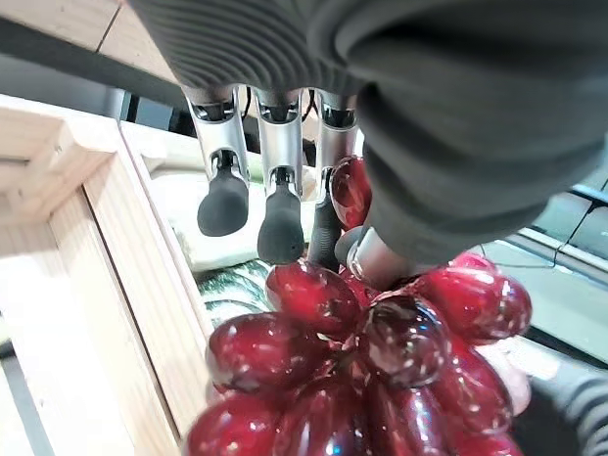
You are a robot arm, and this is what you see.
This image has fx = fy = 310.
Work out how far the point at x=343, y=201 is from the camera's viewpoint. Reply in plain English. The camera is separated from the point at x=343, y=201 by 12.9 centimeters.
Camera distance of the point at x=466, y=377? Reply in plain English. Looking through the camera, the point at x=466, y=377 is about 8.5 centimeters away.
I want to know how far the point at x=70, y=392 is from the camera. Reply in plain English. The range from the camera to the point at x=70, y=392 is 27.8 centimeters.
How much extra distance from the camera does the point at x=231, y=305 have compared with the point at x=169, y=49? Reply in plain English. How much farther the point at x=231, y=305 is than the point at x=169, y=49 from the camera: 26.8 centimeters.
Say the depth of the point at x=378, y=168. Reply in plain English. The point at x=378, y=168 is at a depth of 7.1 centimeters.
